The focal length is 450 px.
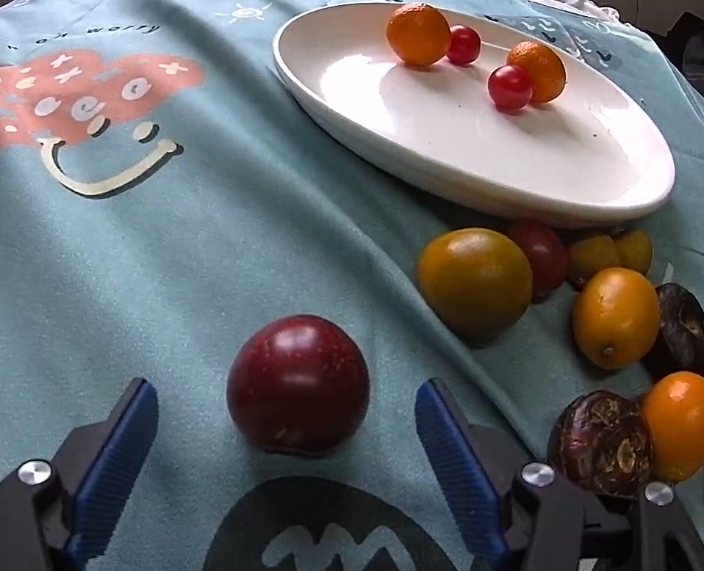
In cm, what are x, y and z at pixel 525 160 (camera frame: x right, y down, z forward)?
(9.9, -6.8, 23.4)

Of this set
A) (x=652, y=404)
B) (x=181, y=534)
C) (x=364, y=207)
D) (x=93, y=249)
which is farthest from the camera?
(x=364, y=207)

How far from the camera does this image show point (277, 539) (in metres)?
0.109

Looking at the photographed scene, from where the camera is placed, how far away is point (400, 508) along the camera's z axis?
0.121 metres

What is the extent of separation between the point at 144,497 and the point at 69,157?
0.167 metres

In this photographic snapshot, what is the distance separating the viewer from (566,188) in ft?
0.729

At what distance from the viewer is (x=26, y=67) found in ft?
0.759

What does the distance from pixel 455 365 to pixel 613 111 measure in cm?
25.3

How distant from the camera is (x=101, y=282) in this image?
145mm

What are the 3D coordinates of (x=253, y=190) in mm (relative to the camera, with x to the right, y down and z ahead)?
(-41, -40, 184)

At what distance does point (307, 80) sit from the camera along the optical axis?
234 mm

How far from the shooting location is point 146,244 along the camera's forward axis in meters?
0.161

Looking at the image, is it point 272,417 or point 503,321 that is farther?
point 503,321

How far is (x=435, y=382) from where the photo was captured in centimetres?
11.8

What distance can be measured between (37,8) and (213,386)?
0.463m

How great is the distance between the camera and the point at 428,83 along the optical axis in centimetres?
27.5

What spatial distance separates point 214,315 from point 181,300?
13 mm

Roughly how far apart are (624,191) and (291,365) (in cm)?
22.1

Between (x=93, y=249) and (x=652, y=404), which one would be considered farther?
(x=93, y=249)

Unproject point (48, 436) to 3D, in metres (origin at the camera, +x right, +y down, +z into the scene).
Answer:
(-0.090, 0.048, 0.109)

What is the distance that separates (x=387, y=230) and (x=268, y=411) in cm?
9.7

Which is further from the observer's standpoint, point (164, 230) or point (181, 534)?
point (164, 230)

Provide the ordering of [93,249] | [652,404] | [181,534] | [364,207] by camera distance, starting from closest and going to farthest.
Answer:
[181,534] → [652,404] → [93,249] → [364,207]
